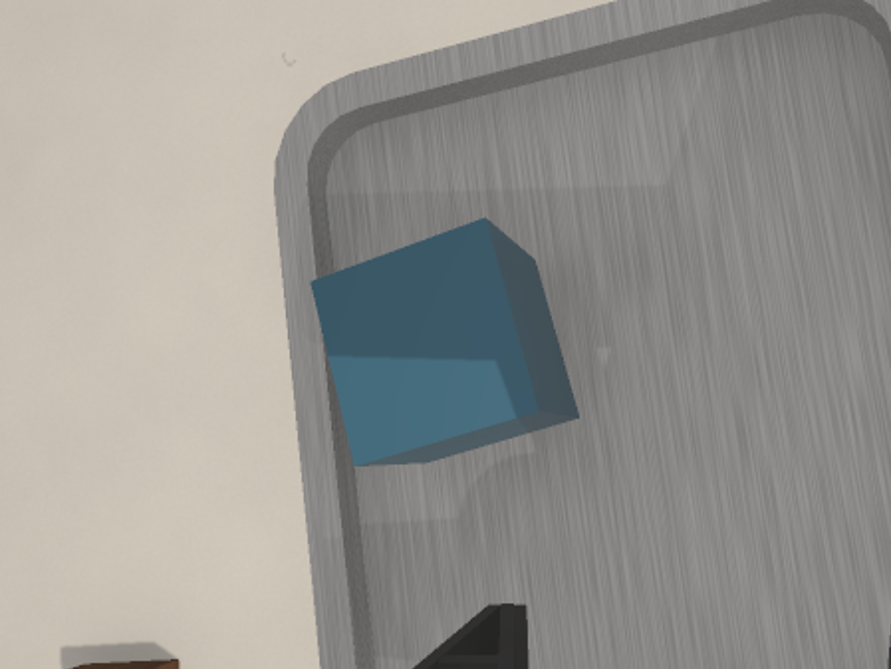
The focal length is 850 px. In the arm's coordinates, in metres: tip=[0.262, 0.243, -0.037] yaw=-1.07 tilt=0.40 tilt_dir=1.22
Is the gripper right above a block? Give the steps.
Block: pixel (443, 348)
Where the gripper would land: (717, 607)
Error right in the picture ≈ -0.036 m
Error up in the picture ≈ 0.040 m
Picture right, in the arm's axes = (cos(yaw), sin(yaw)) = (cos(-1.07), sin(-1.07)) = (0.480, -0.877)
Picture up, in the arm's axes = (-sin(yaw), cos(yaw)) = (0.877, 0.480)
Move = error right × picture right + error up × picture up = -0.036 × (0.480, -0.877) + 0.040 × (0.877, 0.480) = (0.018, 0.051) m
New position = tip + move = (0.262, 0.243) + (0.018, 0.051) = (0.280, 0.294) m
Distance to move = √(0.018² + 0.051²) = 0.054 m
Lined up (within 0.02 m)? 0.054 ≥ 0.02, so no
